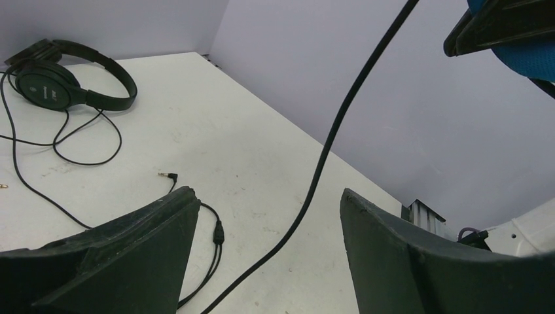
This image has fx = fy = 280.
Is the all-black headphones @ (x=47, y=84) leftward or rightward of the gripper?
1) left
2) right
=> 1
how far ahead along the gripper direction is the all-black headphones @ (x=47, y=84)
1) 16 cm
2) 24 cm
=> 2
